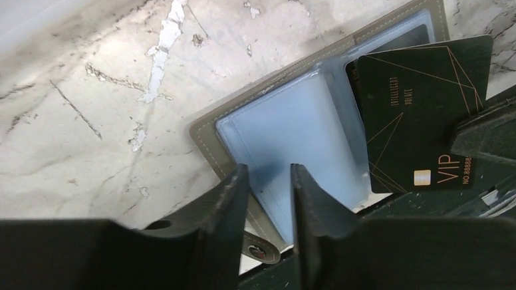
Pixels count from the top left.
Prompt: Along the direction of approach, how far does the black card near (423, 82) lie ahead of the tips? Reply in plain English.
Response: To be level with the black card near (423, 82), the gripper must still advance 0.8 in.

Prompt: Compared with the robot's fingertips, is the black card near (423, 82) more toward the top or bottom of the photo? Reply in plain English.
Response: The black card near (423, 82) is closer to the top edge than the robot's fingertips.

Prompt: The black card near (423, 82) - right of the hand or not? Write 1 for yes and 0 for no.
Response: 1

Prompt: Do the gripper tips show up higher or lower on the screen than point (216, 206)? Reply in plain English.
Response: In the picture, the gripper tips appear higher than point (216, 206).

